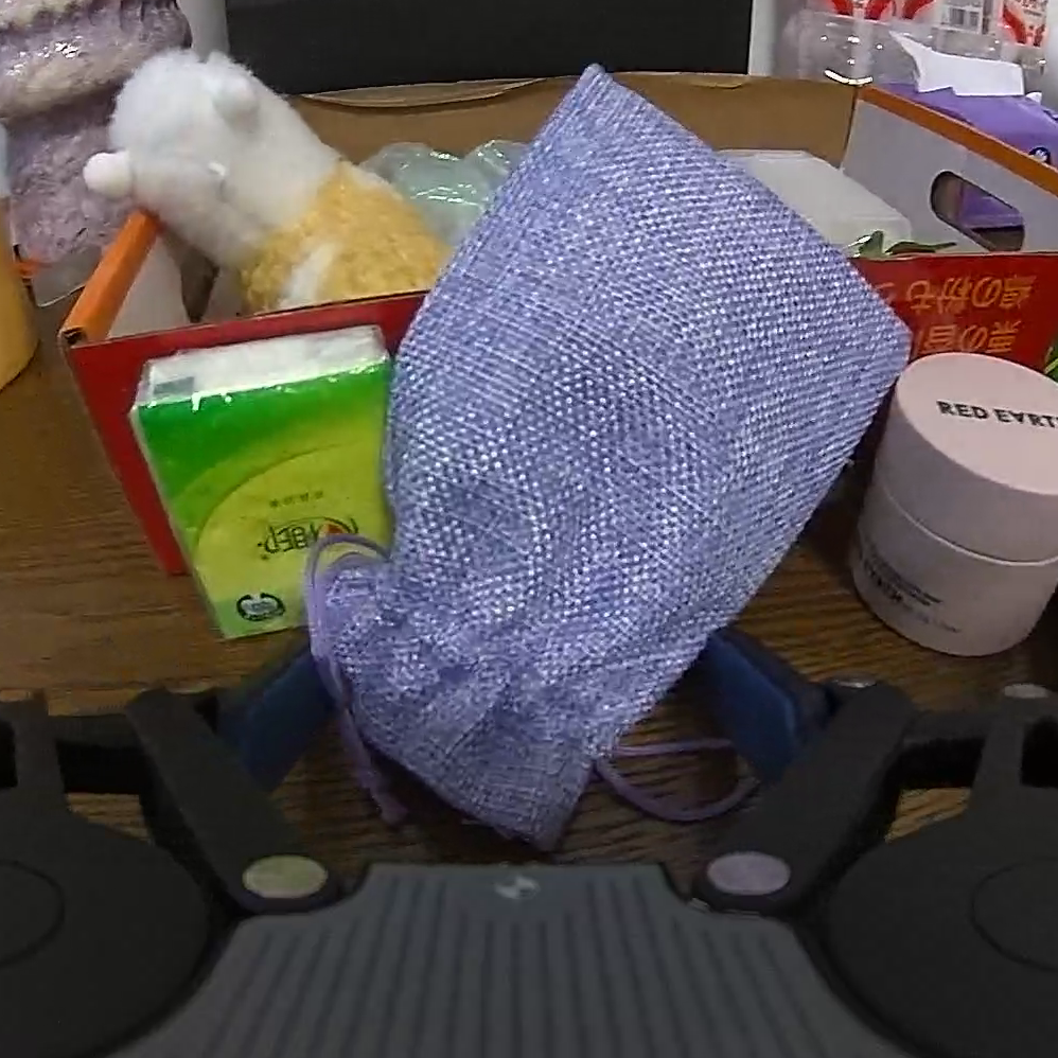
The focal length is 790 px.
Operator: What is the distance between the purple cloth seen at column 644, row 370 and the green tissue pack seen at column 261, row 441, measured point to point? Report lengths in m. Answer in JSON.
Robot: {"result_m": 0.071}
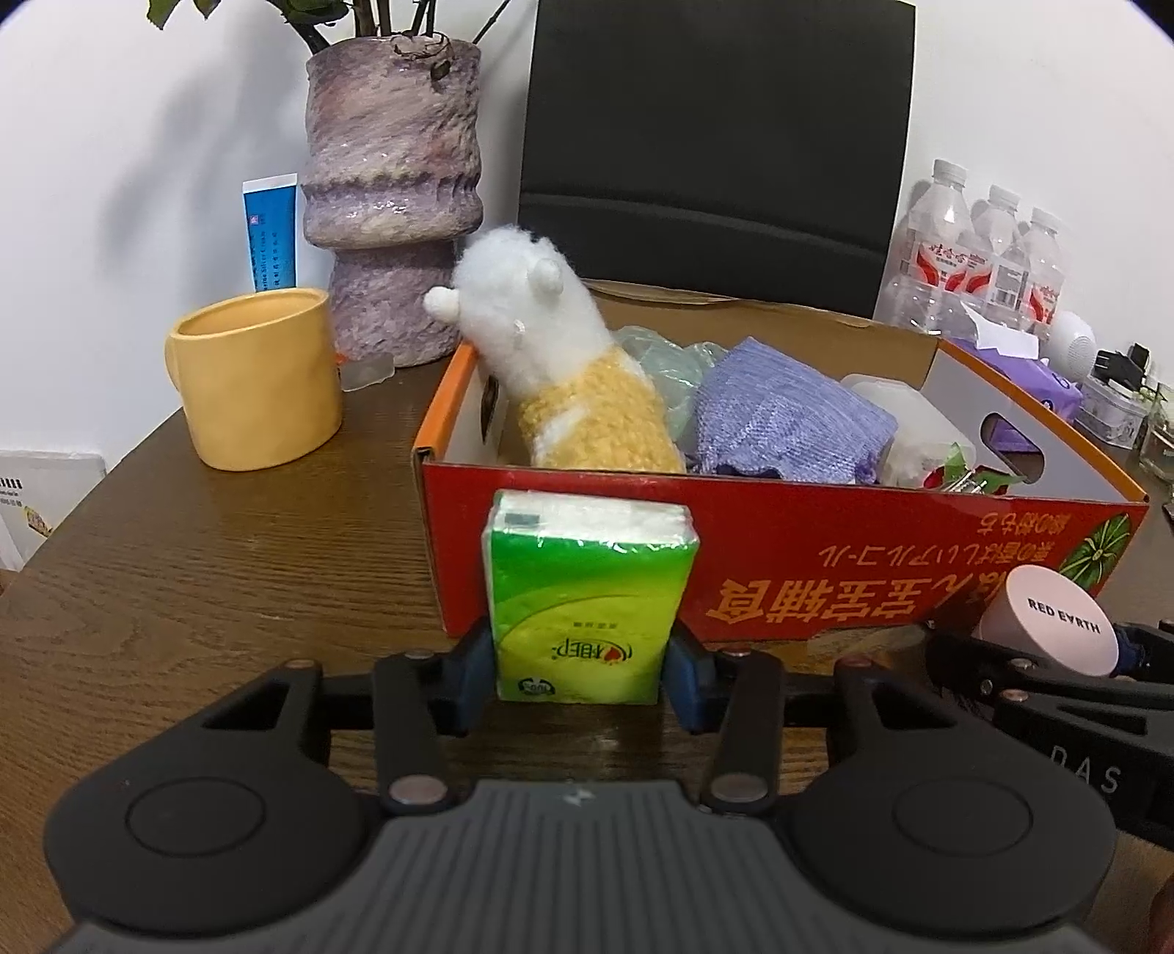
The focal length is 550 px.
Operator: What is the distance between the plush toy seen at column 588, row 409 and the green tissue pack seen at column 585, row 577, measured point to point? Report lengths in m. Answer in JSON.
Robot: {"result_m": 0.083}
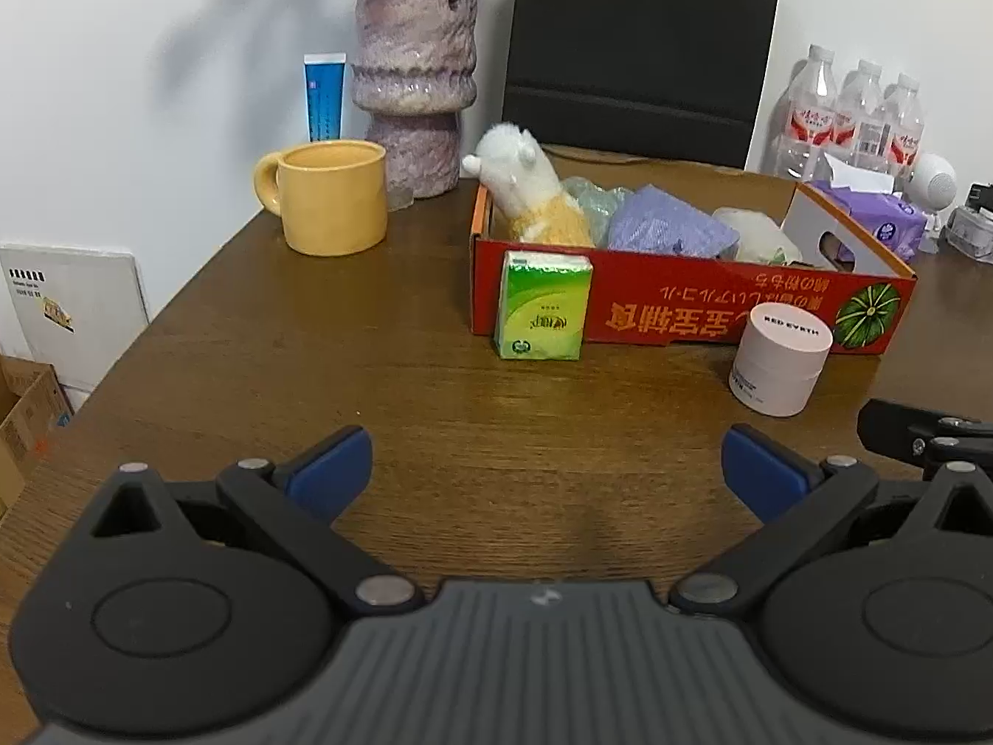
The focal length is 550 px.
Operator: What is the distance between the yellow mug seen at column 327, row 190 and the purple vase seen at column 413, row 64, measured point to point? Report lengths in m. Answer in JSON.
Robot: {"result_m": 0.161}
